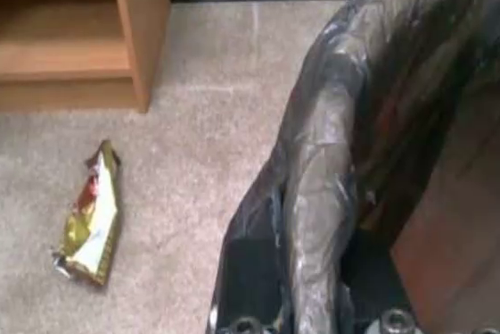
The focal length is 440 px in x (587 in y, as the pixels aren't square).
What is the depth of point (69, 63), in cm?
78.5
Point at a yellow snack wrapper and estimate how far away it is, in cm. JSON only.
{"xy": [86, 252], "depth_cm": 59.0}
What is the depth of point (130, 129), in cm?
77.2
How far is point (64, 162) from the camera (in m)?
0.723
